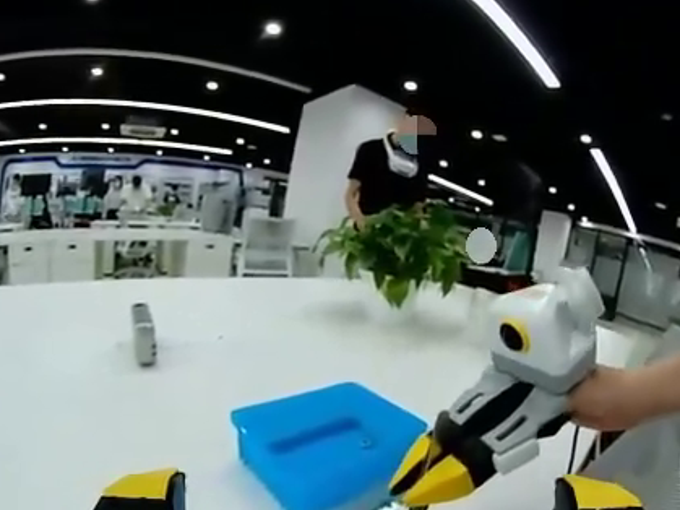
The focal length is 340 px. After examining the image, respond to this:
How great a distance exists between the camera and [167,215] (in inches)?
200.24

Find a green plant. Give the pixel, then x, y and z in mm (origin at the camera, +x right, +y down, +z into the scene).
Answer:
[404,247], at (145, -17, 760)

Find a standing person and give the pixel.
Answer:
(388,174)

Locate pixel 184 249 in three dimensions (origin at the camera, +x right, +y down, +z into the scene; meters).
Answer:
(-1.291, -0.086, 2.645)

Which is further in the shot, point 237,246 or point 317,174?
point 317,174

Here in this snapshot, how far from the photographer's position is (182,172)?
211.25 inches

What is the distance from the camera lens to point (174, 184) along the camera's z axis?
5.305m

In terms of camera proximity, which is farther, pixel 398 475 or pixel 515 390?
pixel 515 390

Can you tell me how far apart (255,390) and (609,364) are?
0.961m

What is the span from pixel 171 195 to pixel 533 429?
19.815 feet

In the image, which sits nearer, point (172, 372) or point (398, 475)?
point (398, 475)

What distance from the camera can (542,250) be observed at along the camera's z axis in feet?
16.472

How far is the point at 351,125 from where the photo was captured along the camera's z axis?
3.212 m

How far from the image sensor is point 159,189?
5.185 metres

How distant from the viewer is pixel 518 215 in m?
2.009

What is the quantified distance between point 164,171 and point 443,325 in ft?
18.654

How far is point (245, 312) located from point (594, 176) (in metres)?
5.034

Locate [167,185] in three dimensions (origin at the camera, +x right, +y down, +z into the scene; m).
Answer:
(-2.919, -1.263, 5.252)

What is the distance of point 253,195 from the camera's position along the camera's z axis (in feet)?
19.098
